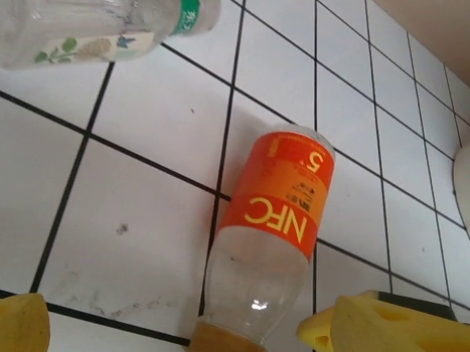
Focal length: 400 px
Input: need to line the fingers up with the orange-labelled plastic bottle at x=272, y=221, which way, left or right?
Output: I'd say right.
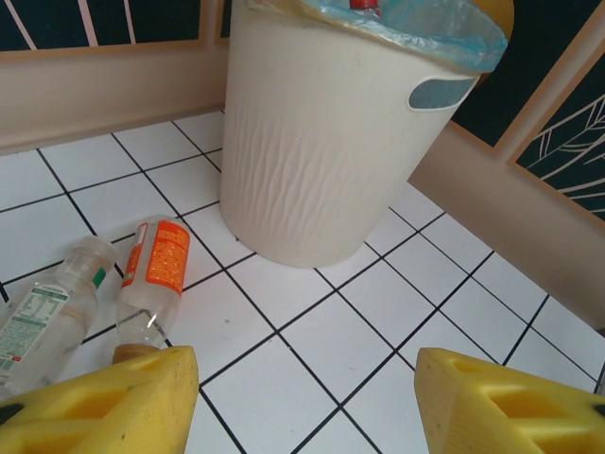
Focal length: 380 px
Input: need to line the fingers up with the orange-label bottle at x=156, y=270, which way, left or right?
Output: I'd say left.
